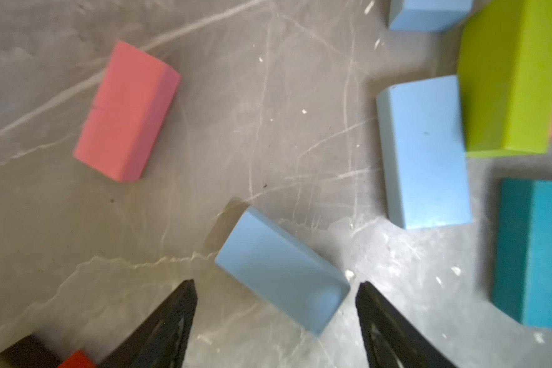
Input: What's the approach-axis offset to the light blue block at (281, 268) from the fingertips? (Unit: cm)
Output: roughly 0.5 cm
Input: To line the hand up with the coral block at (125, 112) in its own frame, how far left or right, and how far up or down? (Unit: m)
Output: 0.070 m to the left, 0.067 m up
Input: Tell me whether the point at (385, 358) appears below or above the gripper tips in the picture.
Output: below
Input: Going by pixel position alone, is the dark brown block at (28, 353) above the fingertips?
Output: no
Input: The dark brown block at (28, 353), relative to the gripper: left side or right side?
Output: left
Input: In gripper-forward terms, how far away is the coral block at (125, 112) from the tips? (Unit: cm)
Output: roughly 4.0 cm
